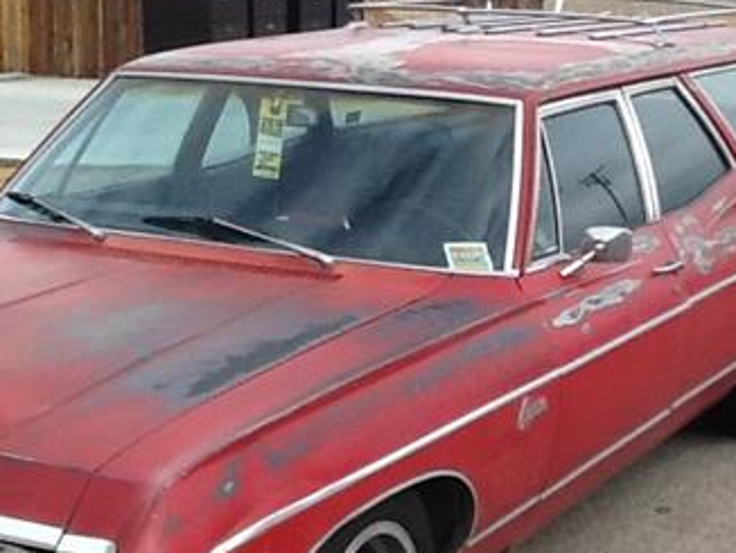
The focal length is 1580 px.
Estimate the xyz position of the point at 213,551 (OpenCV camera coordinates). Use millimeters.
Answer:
(-297, 531, 3064)

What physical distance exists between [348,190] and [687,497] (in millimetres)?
1845

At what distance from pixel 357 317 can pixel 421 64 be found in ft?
4.07

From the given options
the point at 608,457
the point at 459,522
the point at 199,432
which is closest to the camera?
the point at 199,432

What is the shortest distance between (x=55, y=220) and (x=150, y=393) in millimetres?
1490

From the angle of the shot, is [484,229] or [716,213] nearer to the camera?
[484,229]

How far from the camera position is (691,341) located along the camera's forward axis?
5.07m

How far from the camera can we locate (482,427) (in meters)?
3.89

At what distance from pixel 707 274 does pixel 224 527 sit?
2.56 meters

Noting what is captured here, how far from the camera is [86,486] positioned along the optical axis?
3.07 meters

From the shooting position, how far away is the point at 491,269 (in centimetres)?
429

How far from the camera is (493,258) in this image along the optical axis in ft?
14.1

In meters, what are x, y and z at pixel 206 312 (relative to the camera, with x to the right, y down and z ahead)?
(-0.40, 0.09, 3.94)

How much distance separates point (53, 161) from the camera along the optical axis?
5.06 metres

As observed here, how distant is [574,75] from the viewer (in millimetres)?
4927

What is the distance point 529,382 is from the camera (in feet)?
13.4

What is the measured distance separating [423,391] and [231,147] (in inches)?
53.9

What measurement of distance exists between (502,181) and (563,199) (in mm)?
250

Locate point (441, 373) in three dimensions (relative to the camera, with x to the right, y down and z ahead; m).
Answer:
(0.18, 0.23, 3.81)

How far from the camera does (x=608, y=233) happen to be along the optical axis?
447cm

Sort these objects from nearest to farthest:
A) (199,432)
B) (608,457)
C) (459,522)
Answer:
(199,432), (459,522), (608,457)

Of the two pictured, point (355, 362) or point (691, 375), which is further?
point (691, 375)
